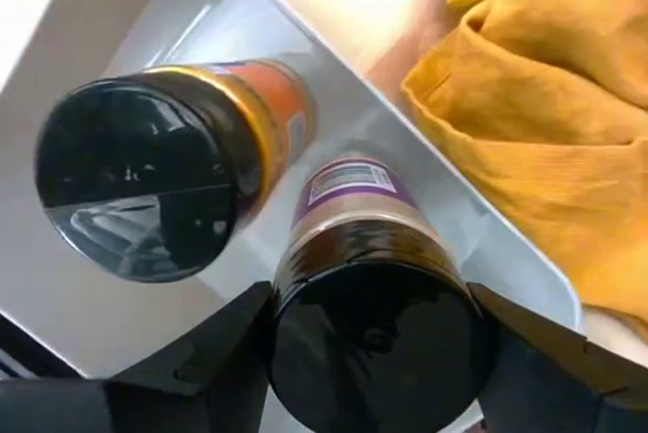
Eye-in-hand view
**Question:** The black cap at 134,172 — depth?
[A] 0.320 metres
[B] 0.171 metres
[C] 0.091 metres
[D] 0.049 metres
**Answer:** C

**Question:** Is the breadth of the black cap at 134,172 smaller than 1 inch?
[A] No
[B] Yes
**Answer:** A

